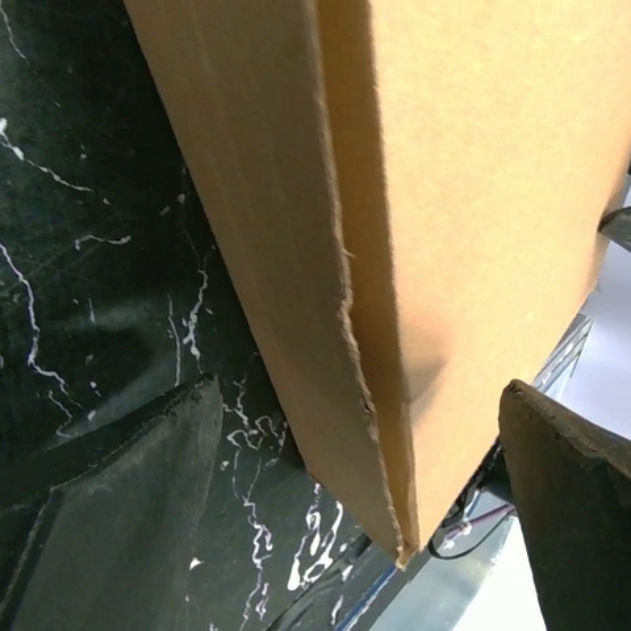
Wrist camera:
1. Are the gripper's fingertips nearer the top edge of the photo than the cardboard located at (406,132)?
No.
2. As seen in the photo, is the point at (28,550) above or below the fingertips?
In the photo, the point at (28,550) is below the fingertips.
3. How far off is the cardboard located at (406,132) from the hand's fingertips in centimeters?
Estimated at 7.5 cm.
